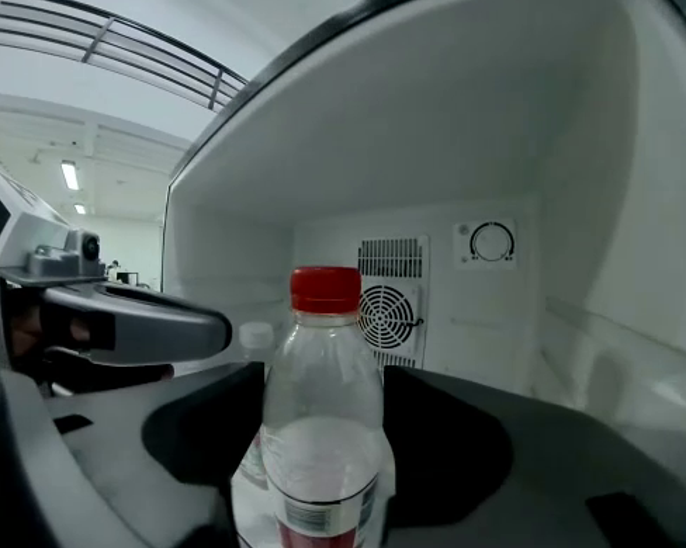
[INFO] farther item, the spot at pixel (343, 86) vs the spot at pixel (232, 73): The spot at pixel (232, 73)
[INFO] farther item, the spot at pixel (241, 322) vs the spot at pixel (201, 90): The spot at pixel (201, 90)
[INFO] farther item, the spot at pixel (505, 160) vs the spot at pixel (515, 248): The spot at pixel (515, 248)
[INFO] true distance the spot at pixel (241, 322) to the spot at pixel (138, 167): 4.063 m
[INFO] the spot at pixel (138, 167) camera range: 2.278 m
